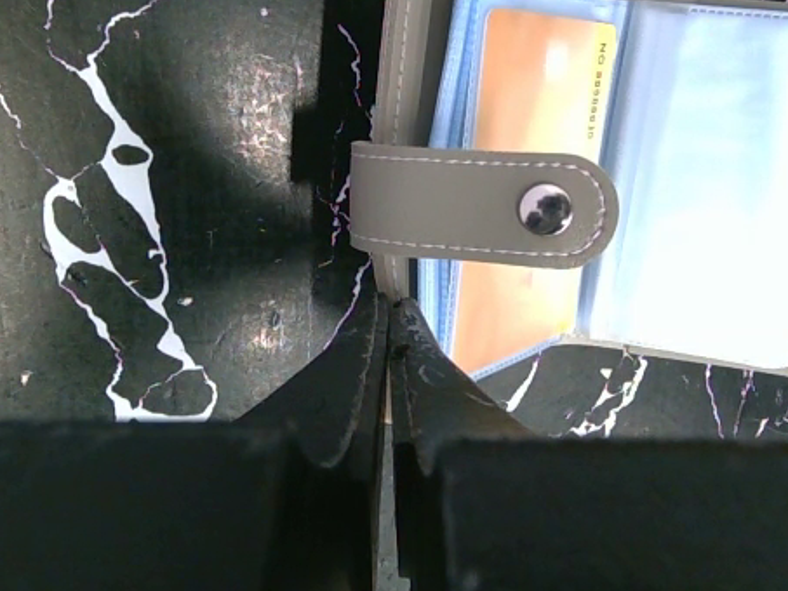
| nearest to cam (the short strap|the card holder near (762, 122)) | the short strap |
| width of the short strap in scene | 2.0 centimetres |
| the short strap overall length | 5.0 centimetres |
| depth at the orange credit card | 16.1 centimetres |
